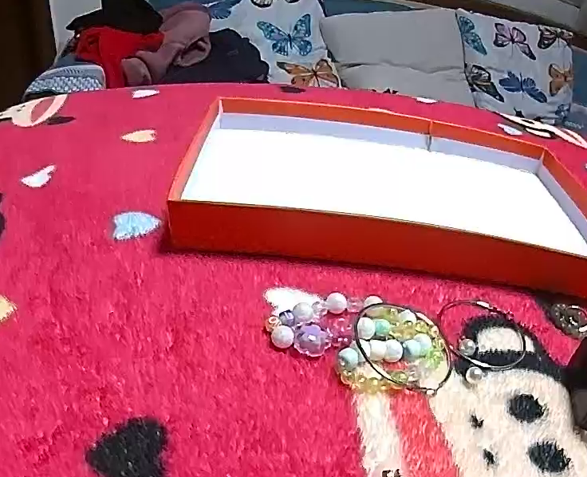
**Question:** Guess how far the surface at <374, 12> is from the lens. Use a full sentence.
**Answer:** The distance between the lens and the surface at <374, 12> is 5.9 feet.

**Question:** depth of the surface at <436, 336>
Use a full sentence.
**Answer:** The camera is separated from the surface at <436, 336> by 0.7 feet.

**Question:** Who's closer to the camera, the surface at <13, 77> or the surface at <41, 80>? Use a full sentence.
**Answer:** Of the surface at <13, 77> and the surface at <41, 80>, the shallower in depth is the surface at <41, 80>.

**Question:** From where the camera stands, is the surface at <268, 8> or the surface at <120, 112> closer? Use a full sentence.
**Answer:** Of the surface at <120, 112> and the surface at <268, 8>, the one nearer the lens is the surface at <120, 112>.

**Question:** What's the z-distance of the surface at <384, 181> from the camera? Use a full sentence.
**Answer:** The depth of the surface at <384, 181> is 1.2 feet.

